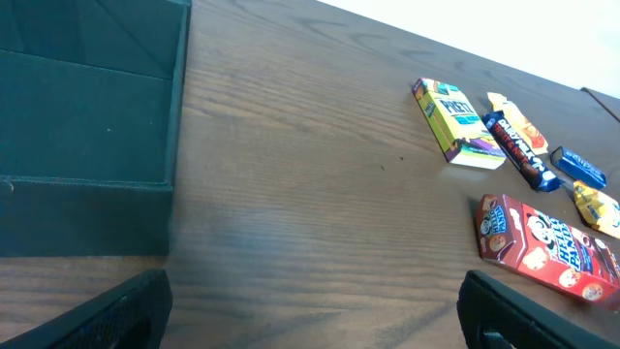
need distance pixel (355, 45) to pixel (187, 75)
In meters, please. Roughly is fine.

about 0.29m

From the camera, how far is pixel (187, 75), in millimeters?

about 319mm

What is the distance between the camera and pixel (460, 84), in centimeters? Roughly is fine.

about 57cm

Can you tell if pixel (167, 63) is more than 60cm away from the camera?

no

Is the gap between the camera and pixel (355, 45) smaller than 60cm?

yes

